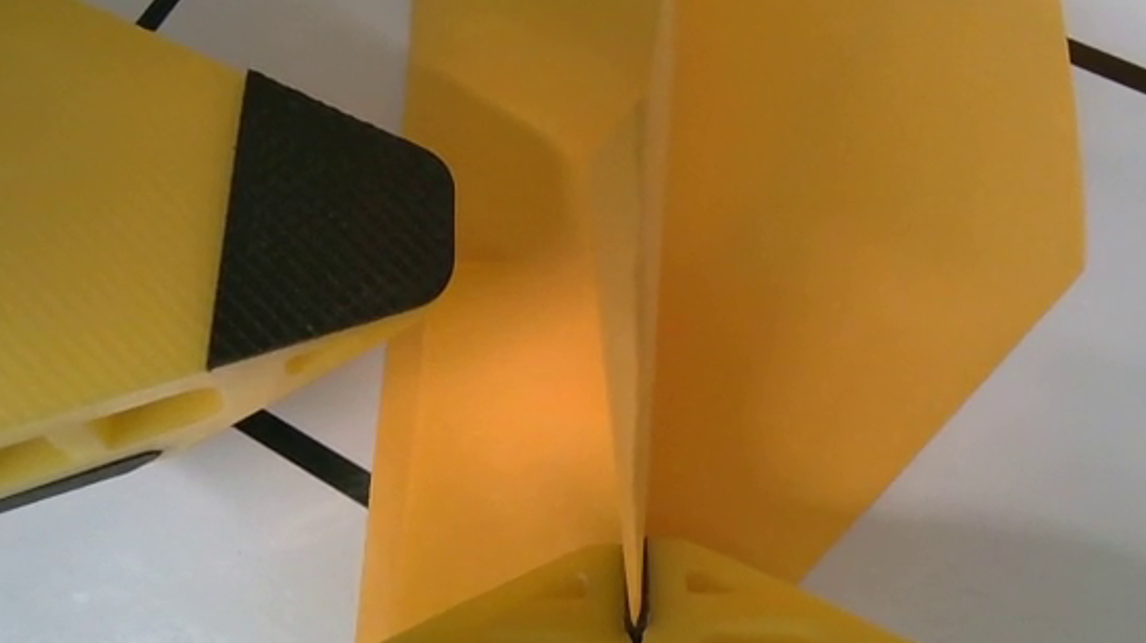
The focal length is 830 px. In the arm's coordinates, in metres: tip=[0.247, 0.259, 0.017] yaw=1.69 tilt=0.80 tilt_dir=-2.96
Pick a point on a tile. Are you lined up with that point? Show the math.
Tile: at (1086, 541)
Where the gripper would land, going straight down: (644, 593)
Gap right in the picture ~ 0.054 m
Gap up in the picture ~ 0.005 m
Picture right, in the arm's axes = (cos(yaw), sin(yaw)) = (cos(1.69), sin(1.69)) = (-0.119, 0.993)
Picture up, in the arm's axes = (-sin(yaw), cos(yaw)) = (-0.993, -0.119)
Move = gap right * picture right + gap up * picture up = 0.054 * (-0.119, 0.993) + 0.005 * (-0.993, -0.119) = (-0.011, 0.053) m
Goal = tip + move = (0.247, 0.259) + (-0.011, 0.053) = (0.236, 0.312) m
Distance to move = sqrt((-0.011)**2 + 0.053**2) = 0.054 m
Lined up (within 0.02 m)? 0.054 >= 0.02, so no
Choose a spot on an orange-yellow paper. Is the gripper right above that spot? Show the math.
Orange-yellow paper: at (763, 166)
Where the gripper would land, going straight down: (644, 593)
Gap right in the picture ~ 0.018 m
Gap up in the picture ~ 0.055 m
Picture right, in the arm's axes = (cos(yaw), sin(yaw)) = (cos(1.69), sin(1.69)) = (-0.119, 0.993)
Picture up, in the arm's axes = (-sin(yaw), cos(yaw)) = (-0.993, -0.119)
Move = gap right * picture right + gap up * picture up = 0.018 * (-0.119, 0.993) + 0.055 * (-0.993, -0.119) = (-0.057, 0.011) m
Goal = tip + move = (0.247, 0.259) + (-0.057, 0.011) = (0.190, 0.270) m
Distance to move = sqrt((-0.057)**2 + 0.011**2) = 0.058 m
Lined up (within 0.02 m)? 0.058 >= 0.02, so no
